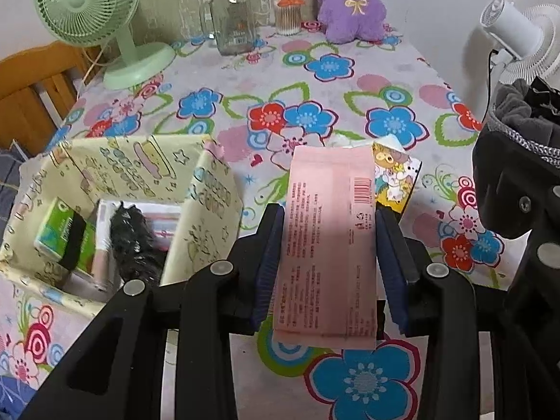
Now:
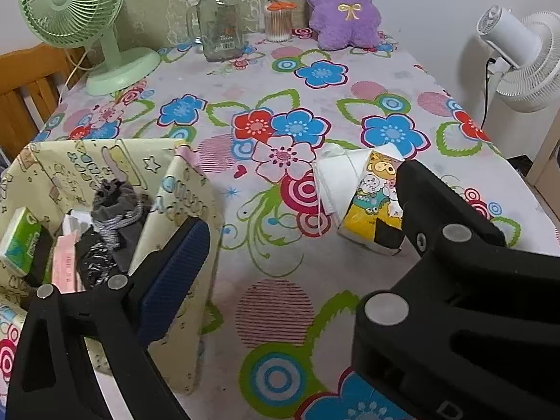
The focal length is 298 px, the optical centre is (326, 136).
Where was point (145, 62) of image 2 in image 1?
[160, 56]
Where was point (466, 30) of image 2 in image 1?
[470, 22]
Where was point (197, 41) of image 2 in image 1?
[210, 36]
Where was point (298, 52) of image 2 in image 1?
[307, 45]
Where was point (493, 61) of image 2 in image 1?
[495, 52]
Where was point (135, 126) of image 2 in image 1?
[155, 119]
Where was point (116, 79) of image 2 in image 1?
[133, 74]
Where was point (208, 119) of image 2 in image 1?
[224, 112]
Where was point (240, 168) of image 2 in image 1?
[256, 157]
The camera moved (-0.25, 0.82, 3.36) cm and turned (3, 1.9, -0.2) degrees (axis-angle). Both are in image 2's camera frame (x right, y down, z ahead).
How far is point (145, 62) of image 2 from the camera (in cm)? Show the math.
In image 1: (160, 56)
Lens distortion: too large to triangulate
Estimated depth: about 48.4 cm
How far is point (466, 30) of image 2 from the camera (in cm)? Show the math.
In image 1: (470, 22)
Lens distortion: too large to triangulate
Estimated depth: about 73.2 cm
